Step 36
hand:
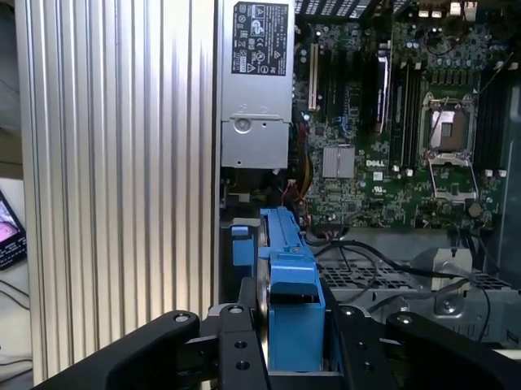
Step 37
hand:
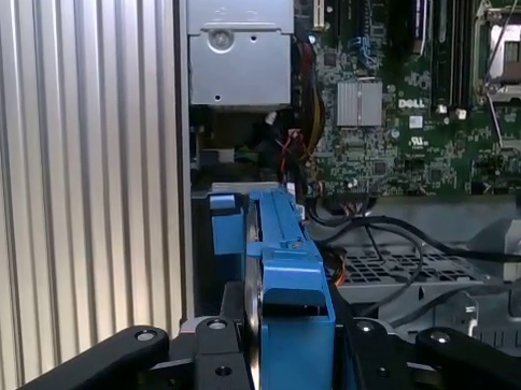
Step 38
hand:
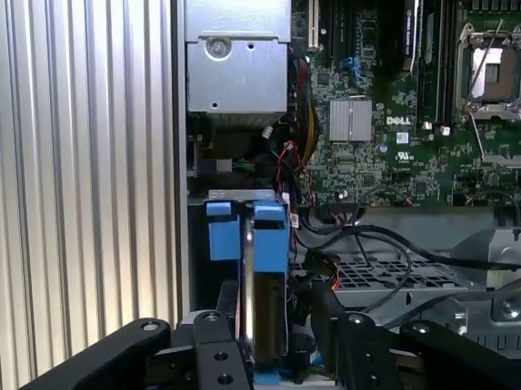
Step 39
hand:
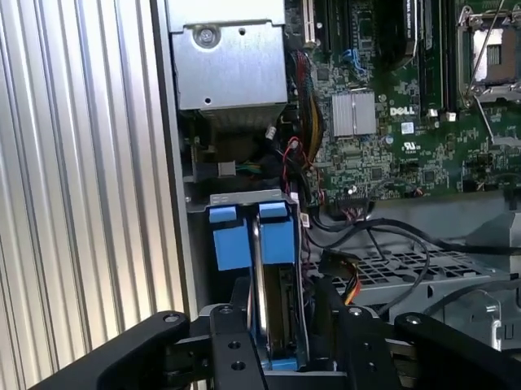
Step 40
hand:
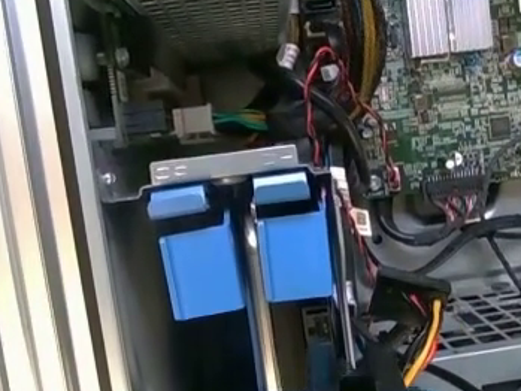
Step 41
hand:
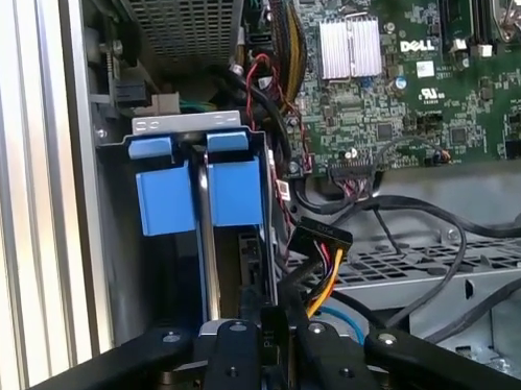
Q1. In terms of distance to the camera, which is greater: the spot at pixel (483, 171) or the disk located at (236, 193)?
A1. I'd go with the spot at pixel (483, 171).

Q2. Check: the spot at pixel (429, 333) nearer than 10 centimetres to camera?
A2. no

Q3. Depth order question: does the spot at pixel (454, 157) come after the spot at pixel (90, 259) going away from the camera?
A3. yes

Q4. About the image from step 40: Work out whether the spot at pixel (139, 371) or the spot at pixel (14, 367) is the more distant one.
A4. The farther one is the spot at pixel (14, 367).

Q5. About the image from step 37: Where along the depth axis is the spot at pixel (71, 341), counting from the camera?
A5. It's about 45.8 centimetres away.

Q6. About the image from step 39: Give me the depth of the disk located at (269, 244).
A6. 20.5 centimetres from the camera.

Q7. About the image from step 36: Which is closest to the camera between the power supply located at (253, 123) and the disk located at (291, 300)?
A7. The disk is nearer the lens.

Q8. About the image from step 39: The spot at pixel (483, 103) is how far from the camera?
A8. Its depth is about 34.1 centimetres.

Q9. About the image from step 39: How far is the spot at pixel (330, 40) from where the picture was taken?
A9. Roughly 32.1 centimetres from the viewpoint.

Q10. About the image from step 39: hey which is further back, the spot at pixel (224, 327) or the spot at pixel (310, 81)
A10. That's the spot at pixel (310, 81).

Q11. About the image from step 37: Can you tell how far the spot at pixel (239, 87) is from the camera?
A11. Around 26.4 centimetres.

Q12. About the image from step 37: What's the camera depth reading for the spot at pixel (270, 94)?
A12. I'd say 26.7 centimetres.

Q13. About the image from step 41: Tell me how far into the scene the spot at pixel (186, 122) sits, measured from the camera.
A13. Looks like 16.8 centimetres.

